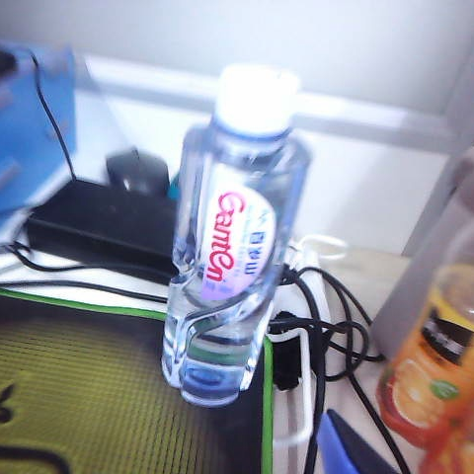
- How far away along the pointing direction is the black power brick at column 103, row 222 from the gripper fingertips? Measure in inches. Number only.
= 9.6
- what sideways move puts the gripper in line with the black power brick at column 103, row 222? Measure in inches. Number only. Count right as positive.
= -2.6
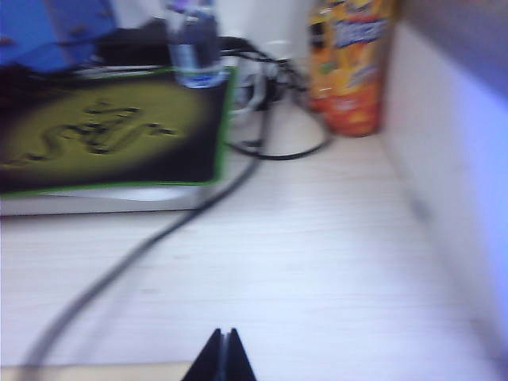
- How far away along the pointing direction is the bottle at column 193, row 43 from the gripper fingertips? Measure in inches. Number only.
= 13.8
- what sideways move puts the gripper in line with the bottle at column 193, row 43? Measure in inches. Number only. Count right as positive.
= -2.7
